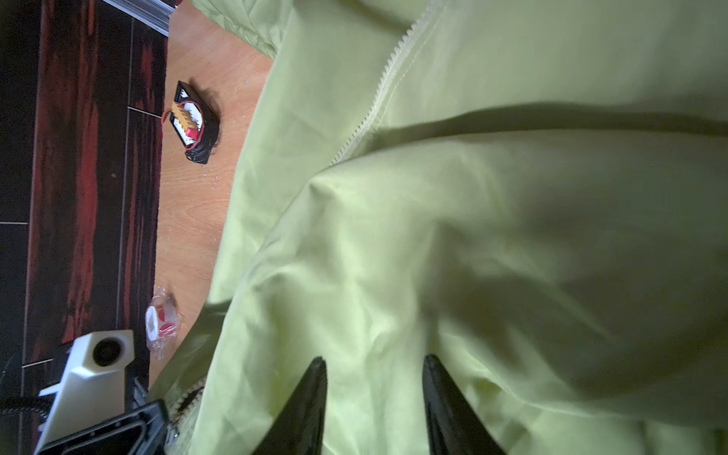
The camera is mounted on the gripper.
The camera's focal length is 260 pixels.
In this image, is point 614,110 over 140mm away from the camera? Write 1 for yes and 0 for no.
0

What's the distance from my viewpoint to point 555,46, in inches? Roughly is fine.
4in

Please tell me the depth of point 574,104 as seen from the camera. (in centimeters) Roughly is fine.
10cm

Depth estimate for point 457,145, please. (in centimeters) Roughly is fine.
10cm

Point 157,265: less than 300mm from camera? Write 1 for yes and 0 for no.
0

